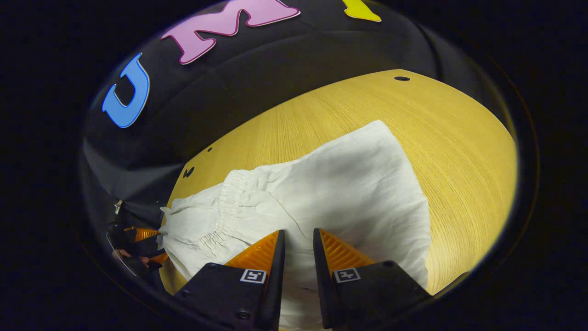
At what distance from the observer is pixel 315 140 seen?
0.260 m

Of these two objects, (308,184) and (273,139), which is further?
(273,139)

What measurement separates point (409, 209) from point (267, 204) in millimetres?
166

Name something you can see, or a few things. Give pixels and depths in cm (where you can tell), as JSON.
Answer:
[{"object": "puckered elastic waistband", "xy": [227, 202], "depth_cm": 20.7}, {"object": "table", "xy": [460, 137]}, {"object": "trousers", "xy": [359, 184], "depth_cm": 14.7}]

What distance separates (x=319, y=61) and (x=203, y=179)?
0.541 metres

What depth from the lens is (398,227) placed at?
3.82 inches

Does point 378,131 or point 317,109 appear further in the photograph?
point 317,109

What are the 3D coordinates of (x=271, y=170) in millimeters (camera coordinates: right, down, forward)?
(-36, 2, 225)

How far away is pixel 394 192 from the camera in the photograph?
11.7 cm

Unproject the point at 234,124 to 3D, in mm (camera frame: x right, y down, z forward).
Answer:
(-215, -182, 474)

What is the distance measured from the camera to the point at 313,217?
14.9cm

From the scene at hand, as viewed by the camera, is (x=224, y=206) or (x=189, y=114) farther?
(x=189, y=114)

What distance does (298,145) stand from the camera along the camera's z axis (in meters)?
0.273

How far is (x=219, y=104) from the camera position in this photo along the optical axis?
0.376 m

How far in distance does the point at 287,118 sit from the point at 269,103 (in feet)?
0.453

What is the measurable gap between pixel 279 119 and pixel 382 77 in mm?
386

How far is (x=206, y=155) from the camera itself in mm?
490

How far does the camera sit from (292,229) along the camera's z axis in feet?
0.487
